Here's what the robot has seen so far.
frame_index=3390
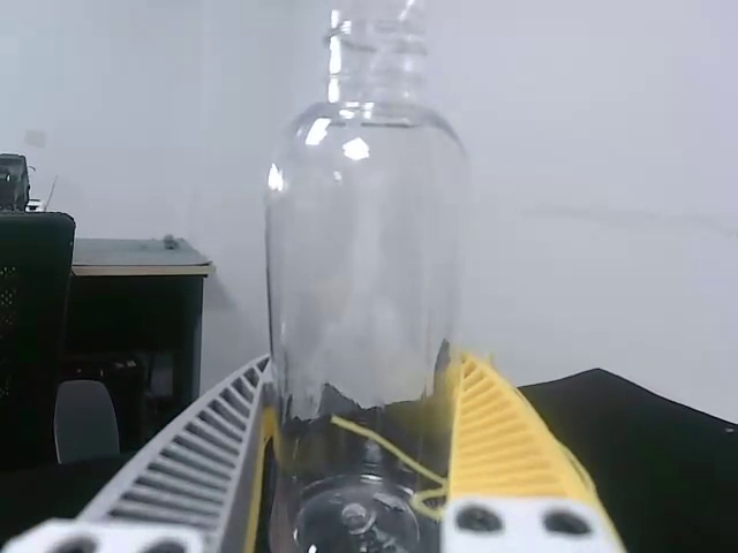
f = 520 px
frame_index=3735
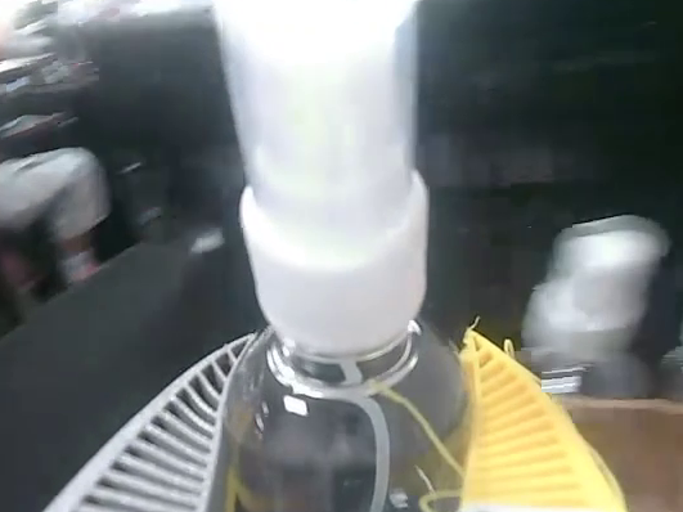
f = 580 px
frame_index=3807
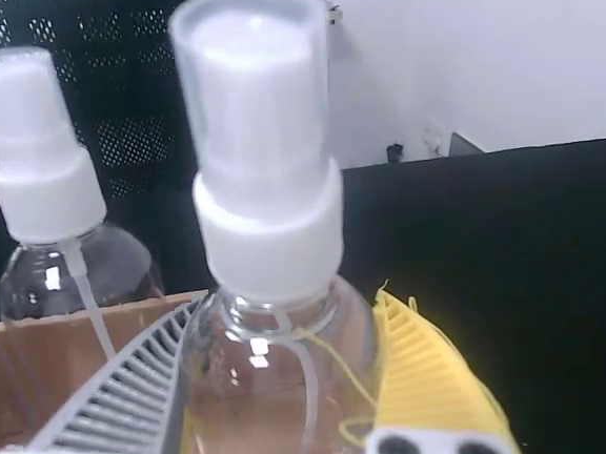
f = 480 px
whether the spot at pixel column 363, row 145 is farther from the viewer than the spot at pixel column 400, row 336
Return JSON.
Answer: {"result": true}
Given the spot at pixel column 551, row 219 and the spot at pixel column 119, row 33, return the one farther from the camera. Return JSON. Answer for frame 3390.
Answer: {"result": "spot at pixel column 119, row 33"}
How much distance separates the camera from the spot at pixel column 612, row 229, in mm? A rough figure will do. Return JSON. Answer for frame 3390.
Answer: {"result_mm": 539}
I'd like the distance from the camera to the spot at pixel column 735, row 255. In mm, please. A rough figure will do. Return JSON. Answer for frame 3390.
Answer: {"result_mm": 451}
